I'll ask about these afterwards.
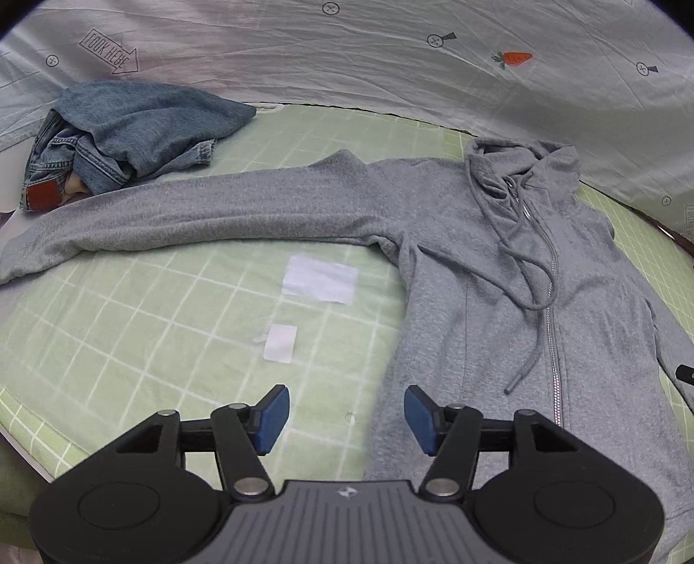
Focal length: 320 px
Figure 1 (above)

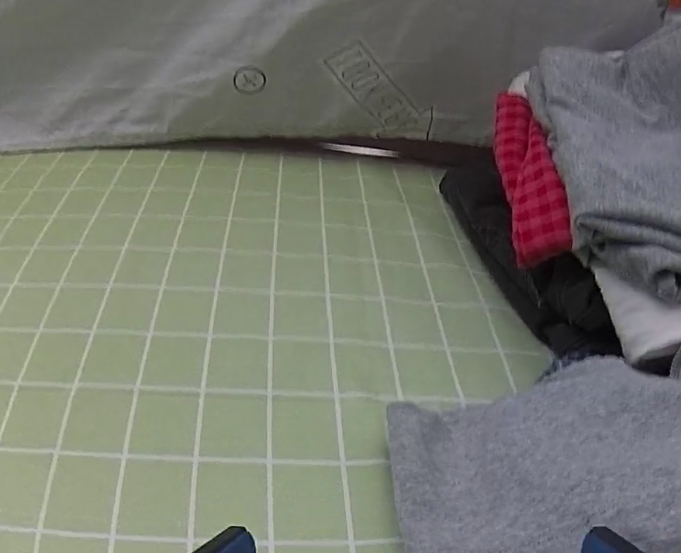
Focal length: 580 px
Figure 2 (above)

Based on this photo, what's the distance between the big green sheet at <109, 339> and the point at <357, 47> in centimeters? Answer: Approximately 33.2 centimeters.
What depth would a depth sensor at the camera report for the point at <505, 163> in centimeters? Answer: Approximately 42.5 centimeters.
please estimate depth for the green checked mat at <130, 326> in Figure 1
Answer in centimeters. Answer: Approximately 22.1 centimeters.
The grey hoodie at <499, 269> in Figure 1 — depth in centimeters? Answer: Approximately 28.5 centimeters.
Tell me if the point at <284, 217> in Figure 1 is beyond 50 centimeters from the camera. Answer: No.
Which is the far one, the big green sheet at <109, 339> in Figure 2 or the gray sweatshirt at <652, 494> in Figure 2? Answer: The big green sheet.
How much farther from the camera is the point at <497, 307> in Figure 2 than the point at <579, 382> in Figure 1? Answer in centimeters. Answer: 19.5 centimeters.
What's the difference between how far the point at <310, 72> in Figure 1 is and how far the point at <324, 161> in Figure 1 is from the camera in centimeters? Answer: Approximately 11.6 centimeters.
